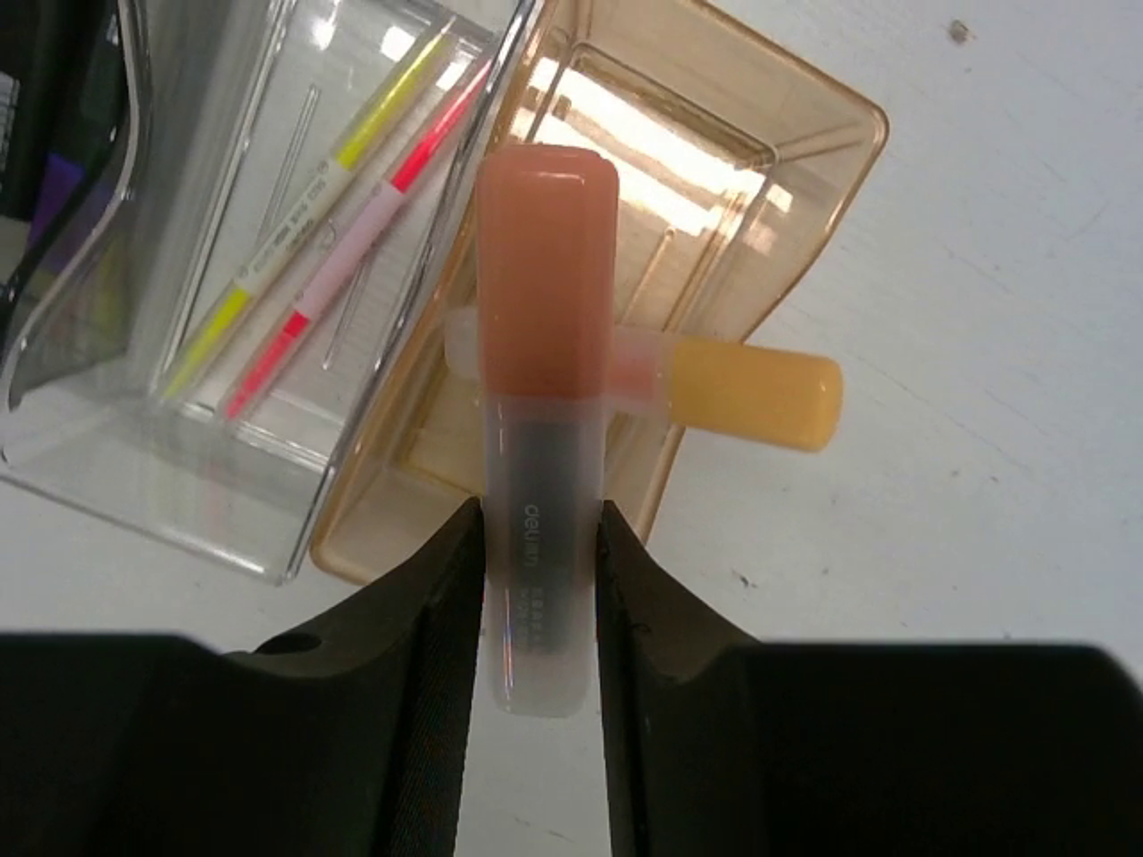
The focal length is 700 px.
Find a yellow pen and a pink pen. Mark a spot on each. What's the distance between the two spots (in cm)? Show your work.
Yellow pen: at (383, 111), depth ≈ 20.7 cm
Pink pen: at (390, 191), depth ≈ 21.3 cm
Gap across the image ≈ 2.2 cm
Depth gap = 21.3 - 20.7 = 0.6 cm
Straight-line distance = sqrt(gap across the image^2 + depth gap^2) = sqrt(2.2^2 + 0.6^2) = 2.3 cm
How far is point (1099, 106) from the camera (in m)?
0.21
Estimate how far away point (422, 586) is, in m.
0.10
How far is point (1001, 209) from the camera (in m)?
0.22
